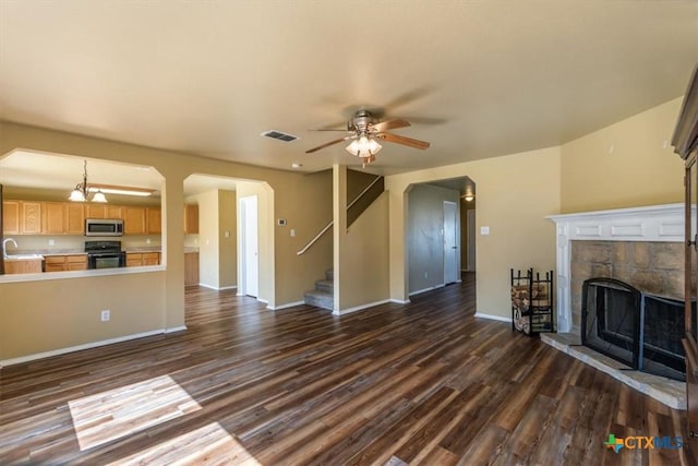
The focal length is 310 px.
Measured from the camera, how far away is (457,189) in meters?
8.11

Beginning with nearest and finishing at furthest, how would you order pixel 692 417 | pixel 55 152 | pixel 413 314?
pixel 692 417
pixel 55 152
pixel 413 314

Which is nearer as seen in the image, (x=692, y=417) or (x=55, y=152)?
(x=692, y=417)

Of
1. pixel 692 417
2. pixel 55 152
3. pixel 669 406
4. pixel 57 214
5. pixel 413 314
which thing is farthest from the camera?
pixel 57 214

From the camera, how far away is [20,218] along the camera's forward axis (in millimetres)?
6148

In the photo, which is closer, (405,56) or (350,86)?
(405,56)

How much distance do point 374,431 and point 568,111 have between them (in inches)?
127

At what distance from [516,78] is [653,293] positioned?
2297 millimetres

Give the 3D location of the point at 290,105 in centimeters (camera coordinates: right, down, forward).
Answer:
(-51, -112, 275)

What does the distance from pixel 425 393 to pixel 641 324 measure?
200cm

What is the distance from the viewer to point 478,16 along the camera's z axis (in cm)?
165

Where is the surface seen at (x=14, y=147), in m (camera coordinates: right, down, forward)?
(-3.31, -0.84, 3.11)

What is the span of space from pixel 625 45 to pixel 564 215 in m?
2.16

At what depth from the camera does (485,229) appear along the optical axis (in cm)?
489

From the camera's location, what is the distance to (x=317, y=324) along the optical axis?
4.52 m

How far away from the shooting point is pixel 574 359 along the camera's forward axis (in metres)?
3.20

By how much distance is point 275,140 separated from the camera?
3.75 meters

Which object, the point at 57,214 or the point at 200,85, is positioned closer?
the point at 200,85

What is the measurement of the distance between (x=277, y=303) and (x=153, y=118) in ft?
11.2

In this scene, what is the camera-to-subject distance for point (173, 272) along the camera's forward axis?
14.0ft

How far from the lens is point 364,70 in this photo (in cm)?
217

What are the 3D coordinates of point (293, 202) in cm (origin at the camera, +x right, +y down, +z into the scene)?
(-101, -56, 575)

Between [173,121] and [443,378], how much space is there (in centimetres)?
354
